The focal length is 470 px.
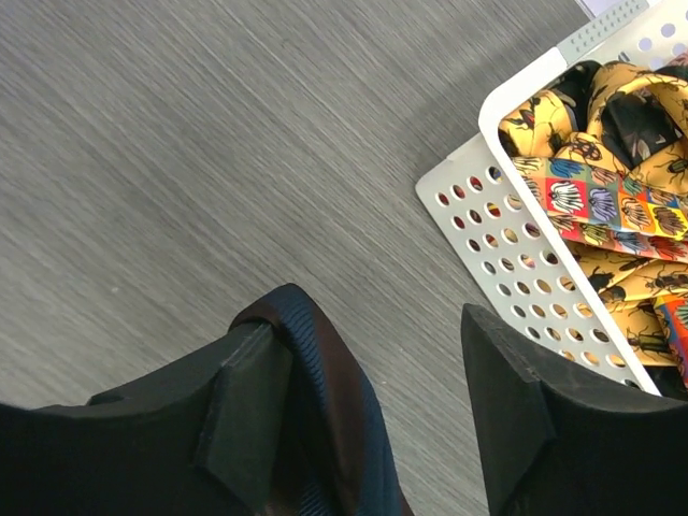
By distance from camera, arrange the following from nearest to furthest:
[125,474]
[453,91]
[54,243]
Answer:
[125,474] → [54,243] → [453,91]

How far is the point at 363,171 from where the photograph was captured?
255 millimetres

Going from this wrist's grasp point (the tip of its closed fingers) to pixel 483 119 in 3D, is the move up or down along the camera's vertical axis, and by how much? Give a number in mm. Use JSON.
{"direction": "up", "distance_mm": 74}

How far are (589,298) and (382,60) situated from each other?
6.90 inches

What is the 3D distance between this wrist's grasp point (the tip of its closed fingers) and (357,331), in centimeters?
9.3

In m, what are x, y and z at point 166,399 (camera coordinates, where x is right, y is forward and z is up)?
(-0.029, 0.078, -0.023)

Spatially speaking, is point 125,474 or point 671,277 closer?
point 125,474

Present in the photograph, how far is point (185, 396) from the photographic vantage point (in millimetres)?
79

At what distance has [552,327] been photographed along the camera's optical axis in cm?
22.9

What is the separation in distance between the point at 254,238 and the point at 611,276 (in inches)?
7.24

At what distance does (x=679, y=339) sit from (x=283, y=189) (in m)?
0.21

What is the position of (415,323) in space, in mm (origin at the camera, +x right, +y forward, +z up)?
(39, 252, -35)

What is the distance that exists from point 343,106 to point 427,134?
0.05 m

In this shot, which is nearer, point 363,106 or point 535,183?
point 535,183

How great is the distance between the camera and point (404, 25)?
0.28 meters

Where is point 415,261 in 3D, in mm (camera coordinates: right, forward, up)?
(40, 257, -2)

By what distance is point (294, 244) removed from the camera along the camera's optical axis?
0.24 metres

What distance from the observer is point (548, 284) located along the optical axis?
0.21m

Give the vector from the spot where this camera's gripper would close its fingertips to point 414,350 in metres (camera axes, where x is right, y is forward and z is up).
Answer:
(0.029, 0.100, -0.031)

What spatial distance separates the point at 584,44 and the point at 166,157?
202 millimetres

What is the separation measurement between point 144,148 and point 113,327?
0.267 ft

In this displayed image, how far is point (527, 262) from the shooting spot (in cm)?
21.6

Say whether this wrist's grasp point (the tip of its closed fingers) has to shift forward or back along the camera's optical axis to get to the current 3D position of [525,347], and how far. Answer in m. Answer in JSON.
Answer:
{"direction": "back", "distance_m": 0.048}

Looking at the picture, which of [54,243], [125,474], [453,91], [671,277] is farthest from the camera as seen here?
[453,91]

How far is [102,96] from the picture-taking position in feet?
0.72

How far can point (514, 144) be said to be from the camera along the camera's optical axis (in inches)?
9.42
